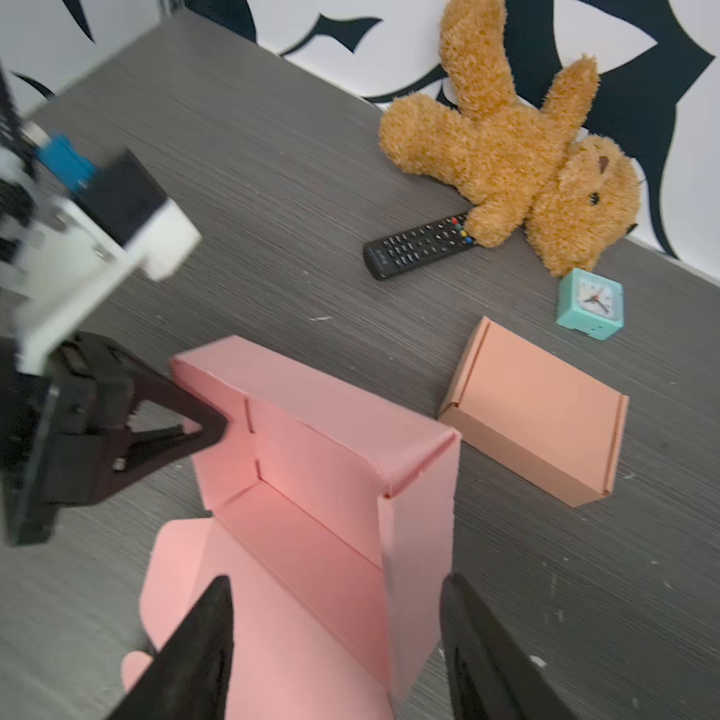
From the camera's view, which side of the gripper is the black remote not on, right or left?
left
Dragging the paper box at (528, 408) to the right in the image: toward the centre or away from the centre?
away from the centre
